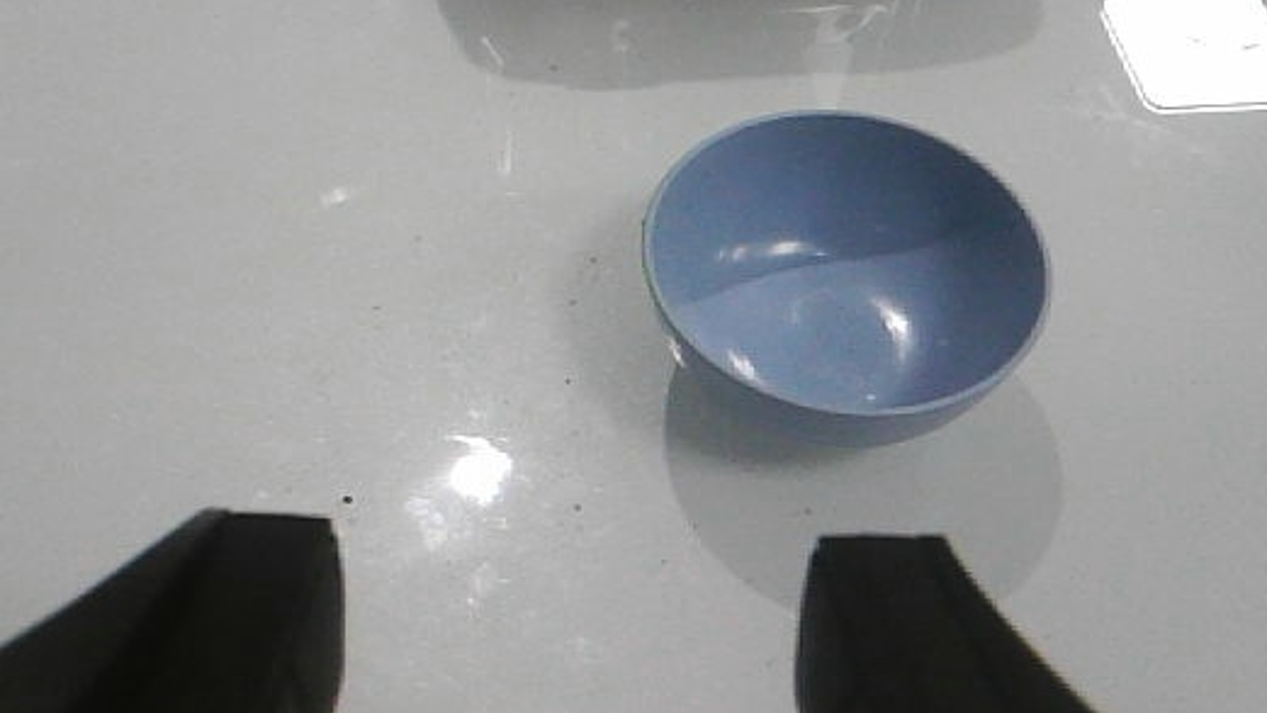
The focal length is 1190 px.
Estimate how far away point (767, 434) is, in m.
0.419
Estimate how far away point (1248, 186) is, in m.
0.489
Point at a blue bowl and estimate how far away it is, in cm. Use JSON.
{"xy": [845, 273], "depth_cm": 45.6}
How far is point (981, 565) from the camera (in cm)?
38.8
